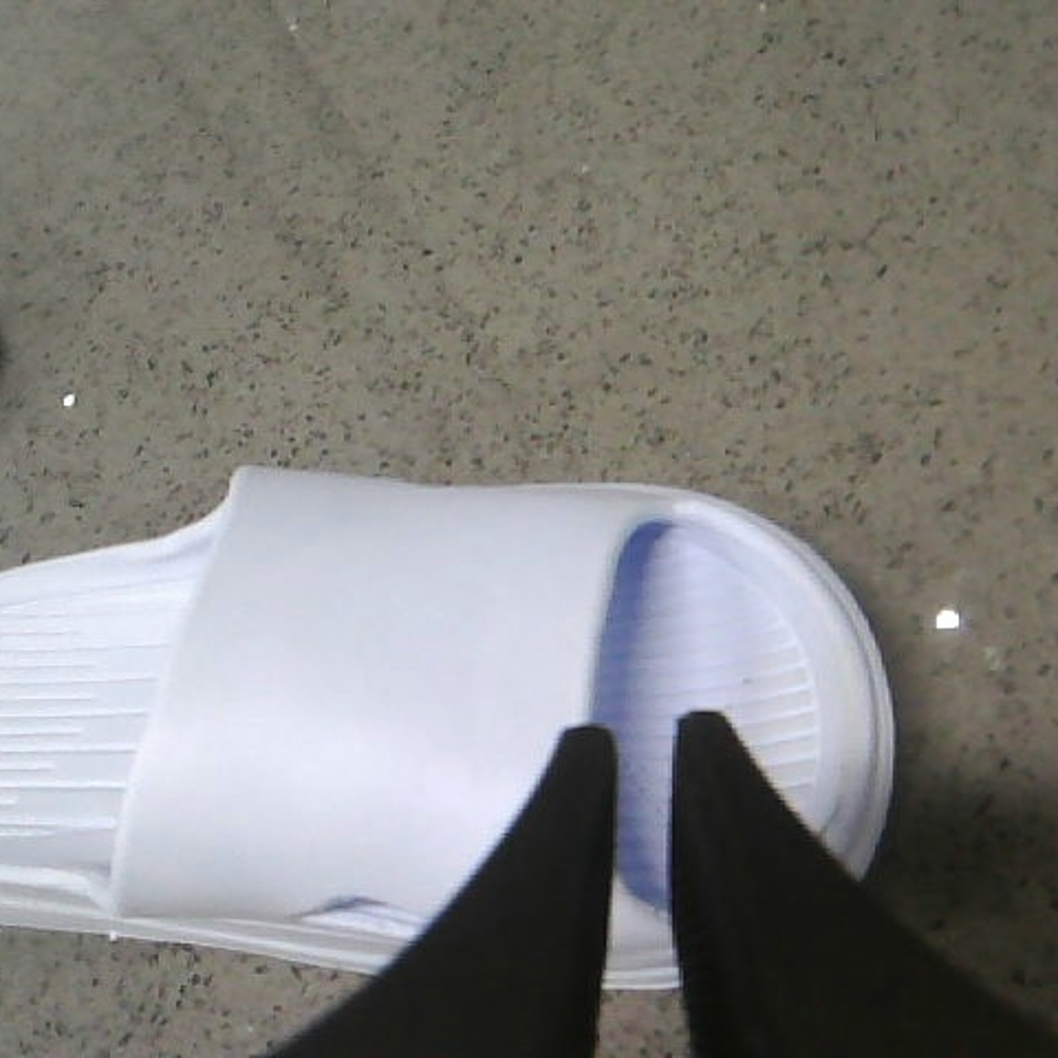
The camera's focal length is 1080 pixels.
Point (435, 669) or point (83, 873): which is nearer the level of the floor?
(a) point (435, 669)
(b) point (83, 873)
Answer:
(b)
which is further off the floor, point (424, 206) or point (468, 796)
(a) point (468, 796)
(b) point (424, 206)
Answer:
(a)
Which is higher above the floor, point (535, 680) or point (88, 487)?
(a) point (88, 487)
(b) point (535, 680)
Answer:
(b)
